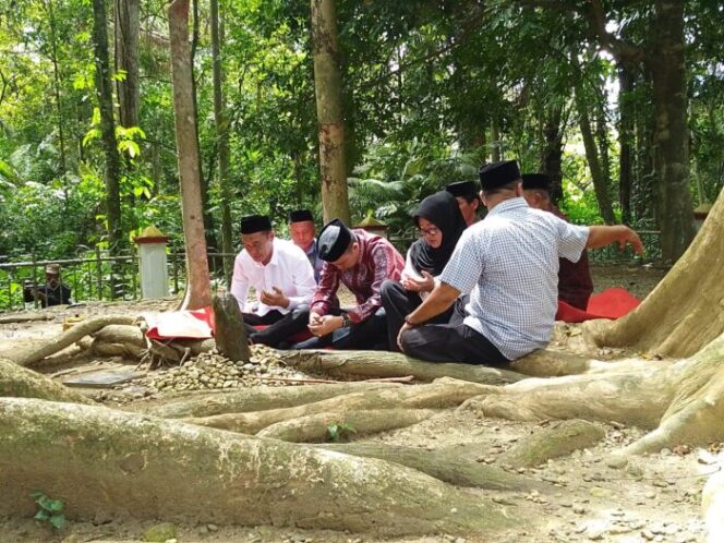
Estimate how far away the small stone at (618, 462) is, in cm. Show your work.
Endpoints: (606, 461), (628, 462)
True size ≈ 8.9 cm
Size in pixels = √((628 - 606)² + (462 - 461)²) = 22 px
Focal length ≈ 700 px
Depth = focal length × true size / size in pixels = 700 × 8.9 / 22 = 283.2 cm
